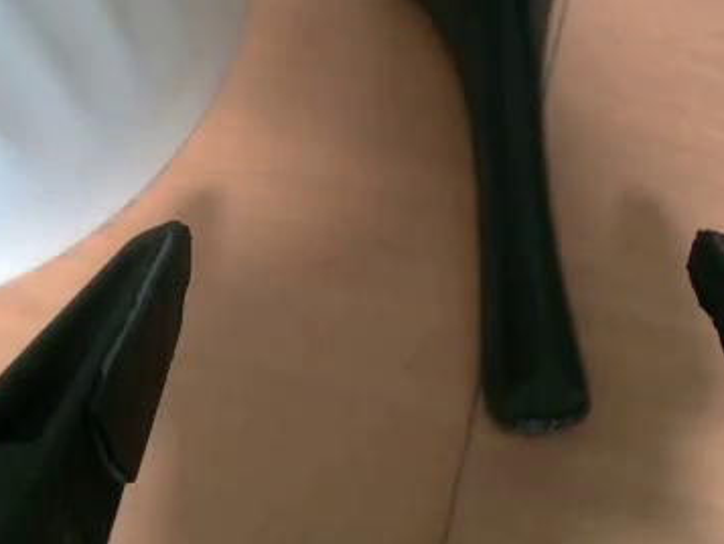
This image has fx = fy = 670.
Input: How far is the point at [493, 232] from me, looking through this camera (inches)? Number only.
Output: 6.4
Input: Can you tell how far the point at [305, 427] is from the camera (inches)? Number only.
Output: 6.1
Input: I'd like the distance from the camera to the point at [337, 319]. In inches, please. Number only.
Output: 6.4
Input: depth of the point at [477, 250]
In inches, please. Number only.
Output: 6.6
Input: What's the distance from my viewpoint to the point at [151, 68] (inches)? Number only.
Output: 6.2
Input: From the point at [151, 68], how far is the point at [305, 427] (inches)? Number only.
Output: 3.6
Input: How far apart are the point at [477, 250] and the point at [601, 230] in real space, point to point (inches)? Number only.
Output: 1.4
